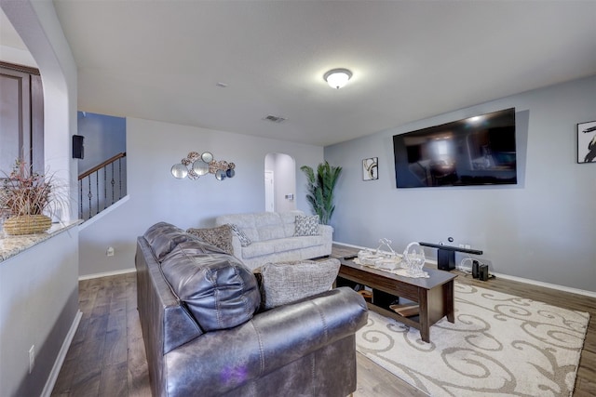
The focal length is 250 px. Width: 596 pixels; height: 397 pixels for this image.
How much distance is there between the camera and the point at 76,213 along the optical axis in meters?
2.42

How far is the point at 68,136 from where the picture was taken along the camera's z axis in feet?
6.94

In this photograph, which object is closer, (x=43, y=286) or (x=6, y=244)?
(x=6, y=244)

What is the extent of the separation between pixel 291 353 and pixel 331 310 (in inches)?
11.0

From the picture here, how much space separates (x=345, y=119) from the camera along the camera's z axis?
4363 millimetres

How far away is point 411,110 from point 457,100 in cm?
62

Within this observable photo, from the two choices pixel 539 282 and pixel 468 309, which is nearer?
pixel 468 309

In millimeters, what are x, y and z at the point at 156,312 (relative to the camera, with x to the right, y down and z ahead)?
(-597, 485, 1057)

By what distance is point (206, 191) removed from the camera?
481cm

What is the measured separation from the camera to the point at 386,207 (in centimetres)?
512

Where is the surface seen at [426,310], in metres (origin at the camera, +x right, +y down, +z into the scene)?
(1.03, 0.90, 2.00)

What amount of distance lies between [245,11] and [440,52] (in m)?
1.83

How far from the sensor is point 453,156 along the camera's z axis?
12.9 ft

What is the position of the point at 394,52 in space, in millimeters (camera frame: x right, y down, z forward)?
(920, -1395, 2383)

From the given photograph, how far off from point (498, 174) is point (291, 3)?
139 inches

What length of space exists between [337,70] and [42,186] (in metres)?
2.68

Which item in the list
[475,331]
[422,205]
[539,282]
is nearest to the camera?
[475,331]

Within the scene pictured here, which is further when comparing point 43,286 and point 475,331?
point 475,331

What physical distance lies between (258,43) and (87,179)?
4088mm

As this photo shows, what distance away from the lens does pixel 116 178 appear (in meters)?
4.57

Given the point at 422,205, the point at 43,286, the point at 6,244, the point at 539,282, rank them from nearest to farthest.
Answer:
the point at 6,244 → the point at 43,286 → the point at 539,282 → the point at 422,205

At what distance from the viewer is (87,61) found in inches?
97.4

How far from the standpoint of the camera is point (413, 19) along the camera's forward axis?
76.9 inches
